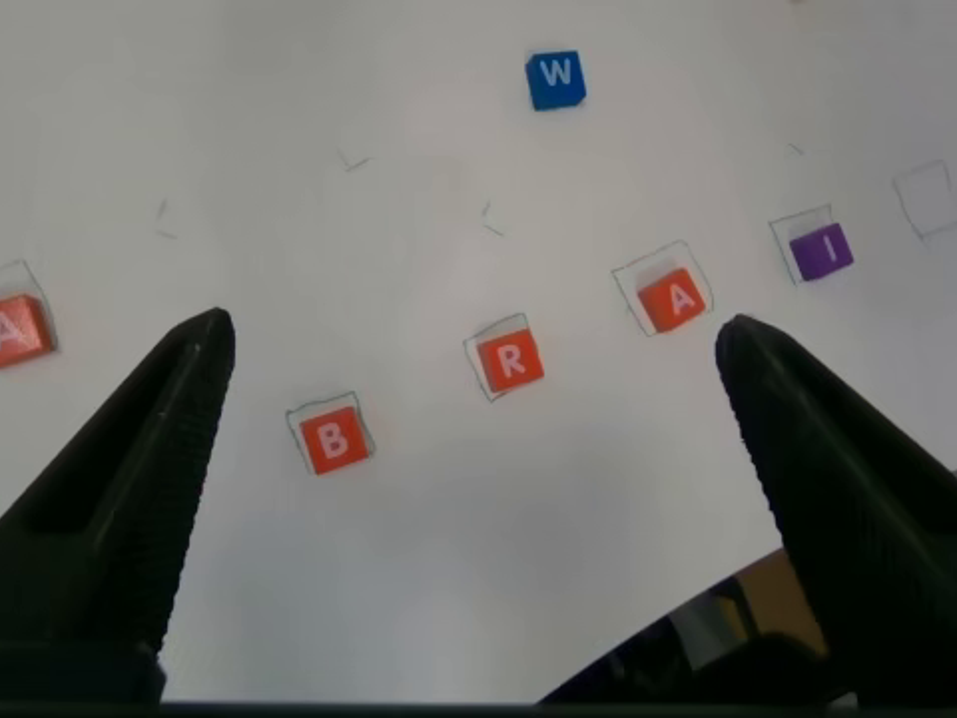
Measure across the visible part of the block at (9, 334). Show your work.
Real size ~ 3.0 cm
Opposite edges: (0, 302), (18, 361)
Size in the image = sqrt((18 - 0)**2 + (361 - 302)**2) = 62 px
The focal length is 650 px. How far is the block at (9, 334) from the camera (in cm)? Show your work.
Depth = focal length * real size / size in the image = 650 * 3.0 / 62 = 31.5 cm
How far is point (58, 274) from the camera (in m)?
0.34
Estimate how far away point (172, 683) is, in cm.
33.2
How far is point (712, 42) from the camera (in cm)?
43.0
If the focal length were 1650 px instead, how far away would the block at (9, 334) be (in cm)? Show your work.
Depth = focal length * real size / size in the image = 1650 * 3.0 / 62 = 79.8 cm
